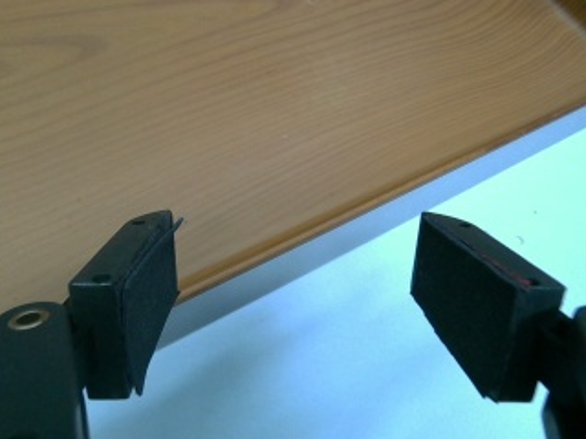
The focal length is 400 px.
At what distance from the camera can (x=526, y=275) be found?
0.07 metres

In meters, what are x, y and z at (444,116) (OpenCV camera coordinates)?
(0.072, -0.050, 0.197)

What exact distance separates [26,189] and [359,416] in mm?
138

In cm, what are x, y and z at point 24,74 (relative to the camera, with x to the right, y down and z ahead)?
(-11.0, -6.0, 15.3)

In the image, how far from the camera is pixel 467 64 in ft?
0.71

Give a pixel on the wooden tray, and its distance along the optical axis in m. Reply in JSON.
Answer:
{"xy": [237, 110], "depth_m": 0.170}

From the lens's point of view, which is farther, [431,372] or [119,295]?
[431,372]

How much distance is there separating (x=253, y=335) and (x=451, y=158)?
0.394 feet

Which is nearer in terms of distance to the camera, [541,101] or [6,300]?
[6,300]

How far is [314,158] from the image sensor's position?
168 millimetres

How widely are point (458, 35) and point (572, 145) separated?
82mm

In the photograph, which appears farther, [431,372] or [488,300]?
[431,372]

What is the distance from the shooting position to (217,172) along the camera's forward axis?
0.506 feet

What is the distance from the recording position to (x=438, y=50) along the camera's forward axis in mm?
217

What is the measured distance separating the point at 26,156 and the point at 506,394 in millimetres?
161

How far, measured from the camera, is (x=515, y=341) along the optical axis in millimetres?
74

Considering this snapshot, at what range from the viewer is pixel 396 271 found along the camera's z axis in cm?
15.7

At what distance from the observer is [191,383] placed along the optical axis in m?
0.12
